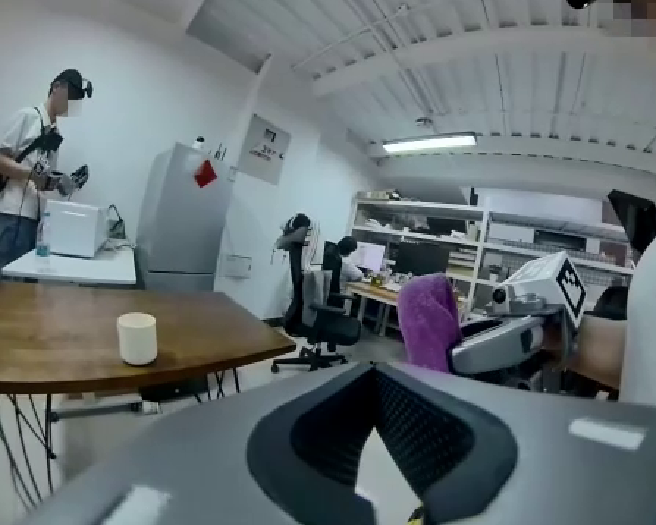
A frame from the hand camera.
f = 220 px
Compute the depth of the spot at pixel 300,283 in camera coordinates. I need it in centimeters. Tell me briefly.
169 centimetres, roughly.
Is the spot at pixel 184,316 nearer the camera than the spot at pixel 316,204, or is it the reverse? Tell me briefly.
The spot at pixel 184,316 is closer to the camera.
Of the spot at pixel 283,185 and the spot at pixel 197,392, which has the smaller depth? Tell me briefly.
Going with the spot at pixel 197,392.
